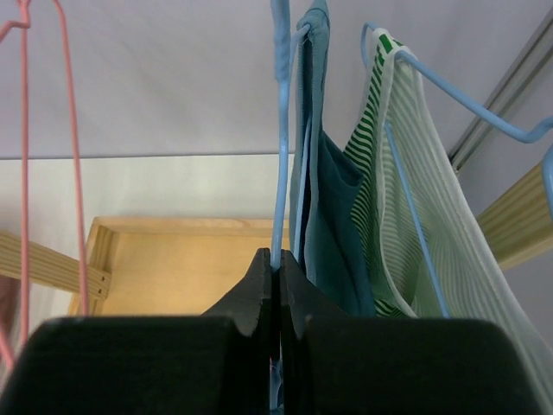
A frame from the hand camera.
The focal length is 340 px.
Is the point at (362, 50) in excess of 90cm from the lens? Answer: no
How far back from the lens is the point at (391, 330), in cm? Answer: approximately 3.3cm
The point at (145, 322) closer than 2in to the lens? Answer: yes
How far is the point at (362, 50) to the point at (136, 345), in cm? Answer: approximately 48.2cm
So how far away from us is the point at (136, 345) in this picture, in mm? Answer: approximately 32mm
